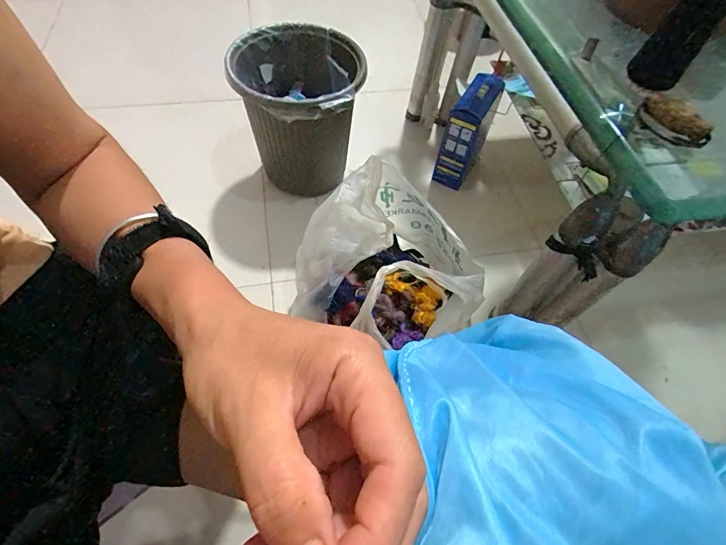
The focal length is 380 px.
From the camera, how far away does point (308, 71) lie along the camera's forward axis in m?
0.79

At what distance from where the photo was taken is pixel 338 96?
66.4 cm

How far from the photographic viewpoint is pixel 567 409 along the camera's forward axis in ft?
0.55

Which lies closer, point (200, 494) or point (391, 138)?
point (200, 494)

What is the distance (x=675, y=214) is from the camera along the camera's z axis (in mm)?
404

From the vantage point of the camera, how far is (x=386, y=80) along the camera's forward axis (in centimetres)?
162.4

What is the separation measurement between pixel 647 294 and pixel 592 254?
446mm

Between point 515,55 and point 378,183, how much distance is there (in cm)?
27.6

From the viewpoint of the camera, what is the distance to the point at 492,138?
1.08 metres

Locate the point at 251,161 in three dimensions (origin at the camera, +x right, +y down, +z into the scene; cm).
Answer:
(-28.9, -28.6, 99.1)

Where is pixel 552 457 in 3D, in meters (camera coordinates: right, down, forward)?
(0.072, 0.071, 0.147)

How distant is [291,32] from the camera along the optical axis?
30.14 inches

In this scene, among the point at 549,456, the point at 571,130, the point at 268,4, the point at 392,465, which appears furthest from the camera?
the point at 268,4

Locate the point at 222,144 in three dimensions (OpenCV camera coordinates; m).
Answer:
(-0.364, -0.332, 0.997)

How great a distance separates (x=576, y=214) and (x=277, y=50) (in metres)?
0.65

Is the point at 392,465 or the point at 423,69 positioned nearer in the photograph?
the point at 392,465

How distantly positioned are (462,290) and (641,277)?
610 millimetres

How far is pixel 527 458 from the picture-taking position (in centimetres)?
14.7

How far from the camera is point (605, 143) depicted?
41.1 cm

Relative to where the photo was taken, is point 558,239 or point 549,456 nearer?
point 549,456

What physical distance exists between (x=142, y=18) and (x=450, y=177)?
196.3cm

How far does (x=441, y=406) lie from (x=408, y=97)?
3.452ft

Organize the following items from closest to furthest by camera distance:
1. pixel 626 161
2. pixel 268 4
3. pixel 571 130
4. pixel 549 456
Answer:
pixel 549 456 → pixel 626 161 → pixel 571 130 → pixel 268 4
